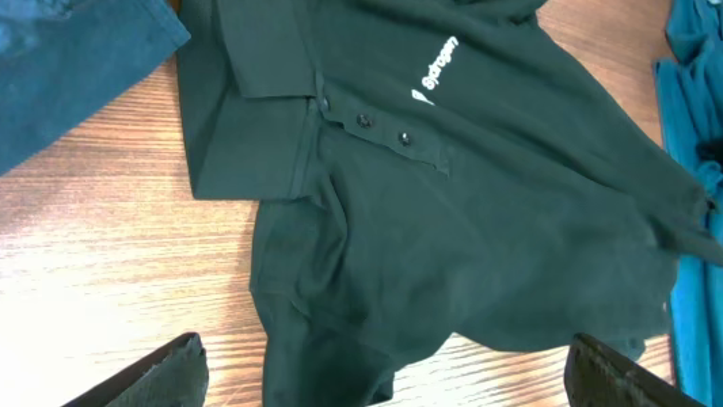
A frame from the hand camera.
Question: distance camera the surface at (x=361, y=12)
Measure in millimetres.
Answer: 354

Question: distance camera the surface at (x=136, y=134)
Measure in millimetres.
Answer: 281

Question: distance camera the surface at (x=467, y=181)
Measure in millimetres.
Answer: 392

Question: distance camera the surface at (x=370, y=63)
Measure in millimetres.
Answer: 356

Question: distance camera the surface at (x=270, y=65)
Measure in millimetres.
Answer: 315

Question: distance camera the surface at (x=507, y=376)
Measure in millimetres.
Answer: 402

